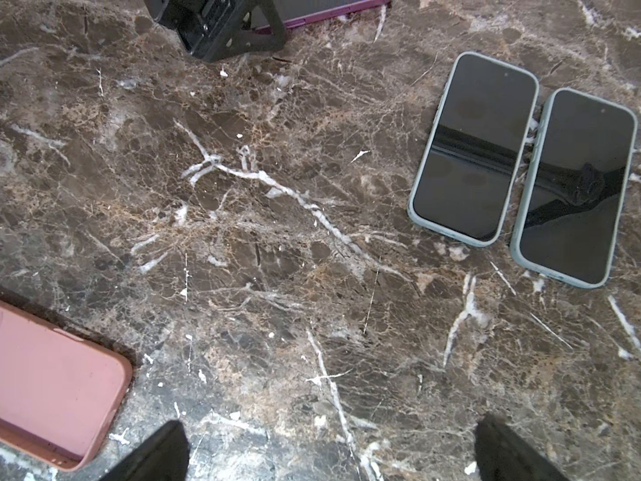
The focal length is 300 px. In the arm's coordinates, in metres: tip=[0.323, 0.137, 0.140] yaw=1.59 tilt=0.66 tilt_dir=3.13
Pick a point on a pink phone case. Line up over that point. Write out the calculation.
Pink phone case: at (11, 374)
Going straight down, the gripper lands at: (326, 373)
Gap right in the image ≈ -0.227 m
Gap up in the image ≈ 0.002 m
Image right, in the arm's axes = (cos(yaw), sin(yaw)) = (cos(1.59), sin(1.59)) = (-0.019, 1.000)
Image up, in the arm's axes = (-sin(yaw), cos(yaw)) = (-1.000, -0.019)
Move = gap right × image right + gap up × image up = -0.227 × (-0.019, 1.000) + 0.002 × (-1.000, -0.019) = (0.002, -0.227) m
New position = tip + move = (0.323, 0.137) + (0.002, -0.227) = (0.325, -0.090) m
Distance to move = √(0.002² + (-0.227)²) = 0.227 m
Lined up before moving (within 0.02 m)? 0.227 ≥ 0.02, so no
